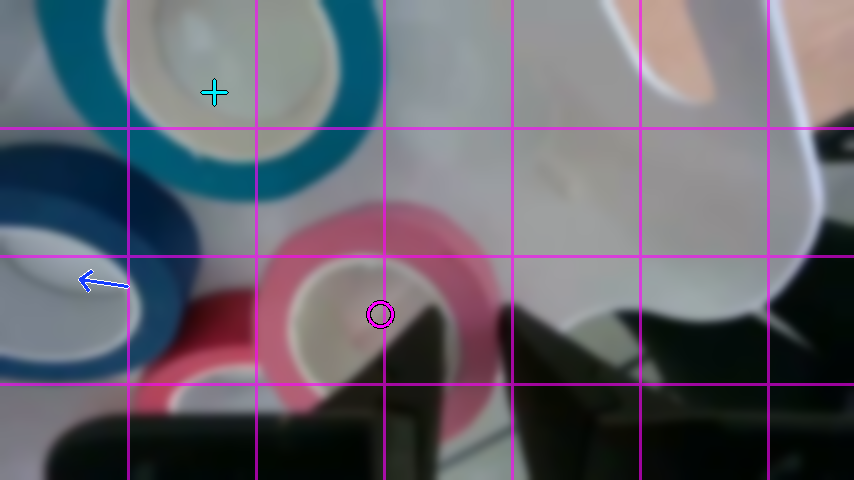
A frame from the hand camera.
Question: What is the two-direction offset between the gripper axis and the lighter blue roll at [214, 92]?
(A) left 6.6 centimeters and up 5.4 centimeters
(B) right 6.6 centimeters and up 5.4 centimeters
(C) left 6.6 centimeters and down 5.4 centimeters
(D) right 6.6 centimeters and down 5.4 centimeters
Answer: (A) left 6.6 centimeters and up 5.4 centimeters

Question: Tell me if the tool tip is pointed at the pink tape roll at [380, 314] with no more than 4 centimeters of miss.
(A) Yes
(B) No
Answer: (A) Yes

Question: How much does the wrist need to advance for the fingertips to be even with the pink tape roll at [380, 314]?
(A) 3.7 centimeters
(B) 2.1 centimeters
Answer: (B) 2.1 centimeters

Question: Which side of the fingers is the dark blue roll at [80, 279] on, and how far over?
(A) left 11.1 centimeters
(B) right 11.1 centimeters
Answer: (A) left 11.1 centimeters

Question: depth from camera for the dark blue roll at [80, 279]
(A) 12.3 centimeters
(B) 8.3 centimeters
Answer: (A) 12.3 centimeters

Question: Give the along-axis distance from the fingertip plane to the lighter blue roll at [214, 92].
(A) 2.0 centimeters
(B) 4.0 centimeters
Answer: (A) 2.0 centimeters

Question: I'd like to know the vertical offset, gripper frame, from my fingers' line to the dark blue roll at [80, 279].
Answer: Up 0.4 centimeters.

